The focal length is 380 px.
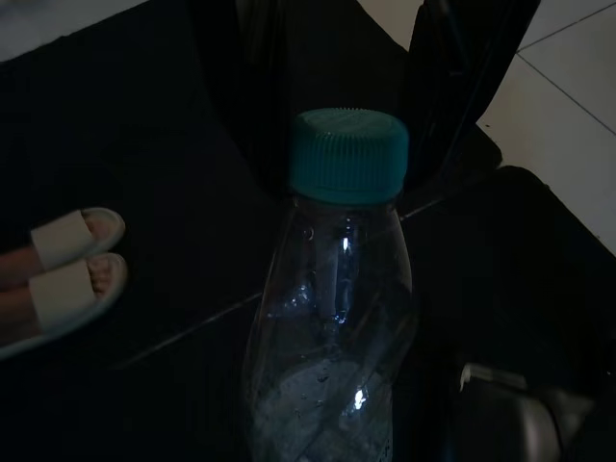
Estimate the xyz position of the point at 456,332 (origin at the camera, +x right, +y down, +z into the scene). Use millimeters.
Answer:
(159, 100, 407)

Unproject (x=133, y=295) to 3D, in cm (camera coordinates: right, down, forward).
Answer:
(-22.3, 7.2, 48.5)

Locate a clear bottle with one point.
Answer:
(331, 338)

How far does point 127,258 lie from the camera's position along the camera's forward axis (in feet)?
1.669

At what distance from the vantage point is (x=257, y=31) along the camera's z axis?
0.065 metres

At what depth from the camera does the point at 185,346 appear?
1.470 feet

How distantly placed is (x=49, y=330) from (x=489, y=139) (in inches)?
23.71

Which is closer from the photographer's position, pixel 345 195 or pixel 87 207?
pixel 345 195

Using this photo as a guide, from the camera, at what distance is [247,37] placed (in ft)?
0.209

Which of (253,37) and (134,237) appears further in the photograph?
(134,237)

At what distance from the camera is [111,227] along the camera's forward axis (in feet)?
1.709

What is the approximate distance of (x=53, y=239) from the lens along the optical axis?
19.51 inches

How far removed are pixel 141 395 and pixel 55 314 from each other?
0.144 meters

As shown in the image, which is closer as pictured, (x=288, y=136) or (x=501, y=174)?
(x=288, y=136)

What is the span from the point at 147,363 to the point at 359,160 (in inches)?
17.63

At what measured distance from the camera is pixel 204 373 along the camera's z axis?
433 millimetres

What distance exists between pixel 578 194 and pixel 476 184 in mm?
117

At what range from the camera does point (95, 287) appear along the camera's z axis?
1.569 ft
